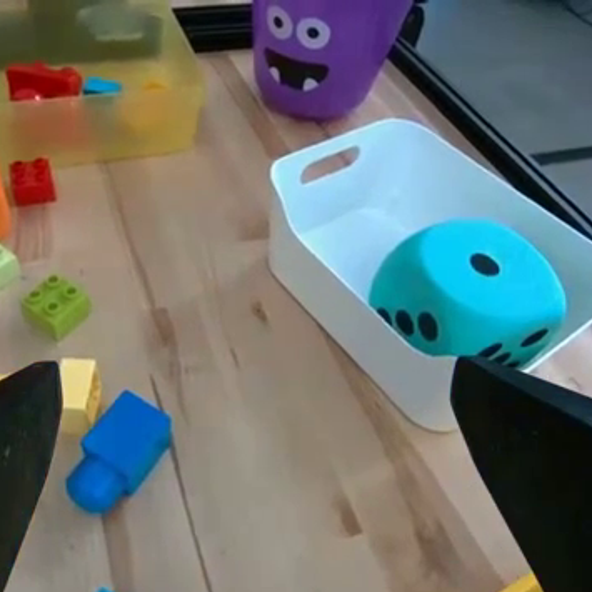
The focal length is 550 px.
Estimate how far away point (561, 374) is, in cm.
36.5
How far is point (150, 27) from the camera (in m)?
0.540
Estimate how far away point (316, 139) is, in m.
0.521
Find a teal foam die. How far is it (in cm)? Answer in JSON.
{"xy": [469, 296], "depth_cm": 28.6}
